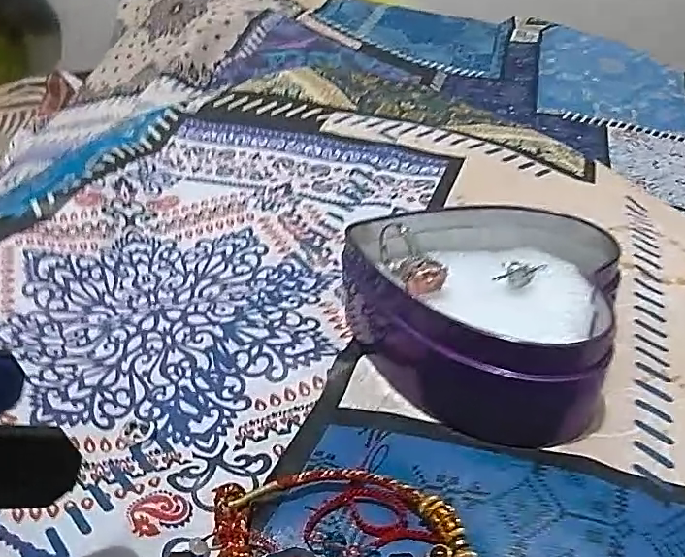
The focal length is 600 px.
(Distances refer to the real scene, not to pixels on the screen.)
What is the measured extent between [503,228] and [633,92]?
548 mm

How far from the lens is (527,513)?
5.68 inches

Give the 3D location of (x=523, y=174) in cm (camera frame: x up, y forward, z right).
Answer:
(6.2, 32.6, 10.1)

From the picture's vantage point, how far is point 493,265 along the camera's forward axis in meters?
0.21

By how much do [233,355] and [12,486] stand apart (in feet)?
0.36

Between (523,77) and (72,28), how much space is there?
147.1 centimetres

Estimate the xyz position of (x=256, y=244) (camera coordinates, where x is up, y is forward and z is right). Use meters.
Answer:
(0.016, 0.271, -0.038)

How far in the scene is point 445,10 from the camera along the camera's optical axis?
1.37 meters

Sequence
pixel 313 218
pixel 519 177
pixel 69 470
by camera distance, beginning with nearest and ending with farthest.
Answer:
1. pixel 69 470
2. pixel 313 218
3. pixel 519 177

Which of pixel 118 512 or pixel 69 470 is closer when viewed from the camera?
pixel 69 470

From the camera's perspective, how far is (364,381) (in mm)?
194

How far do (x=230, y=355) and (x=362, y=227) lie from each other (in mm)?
66

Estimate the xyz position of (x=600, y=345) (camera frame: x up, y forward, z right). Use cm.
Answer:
(-1.6, 15.7, 7.2)

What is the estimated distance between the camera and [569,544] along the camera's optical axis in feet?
0.44

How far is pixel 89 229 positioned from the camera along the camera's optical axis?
0.883 feet

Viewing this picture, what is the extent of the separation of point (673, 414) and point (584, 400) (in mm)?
42

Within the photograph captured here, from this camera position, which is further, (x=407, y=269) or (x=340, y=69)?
(x=340, y=69)

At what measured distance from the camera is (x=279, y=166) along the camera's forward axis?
330 mm

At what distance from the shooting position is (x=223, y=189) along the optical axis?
31.3 centimetres

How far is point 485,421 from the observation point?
0.538 feet

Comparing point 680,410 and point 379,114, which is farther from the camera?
point 379,114

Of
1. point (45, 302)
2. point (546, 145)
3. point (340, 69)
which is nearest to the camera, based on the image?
point (45, 302)

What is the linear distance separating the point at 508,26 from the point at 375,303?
2.597 ft
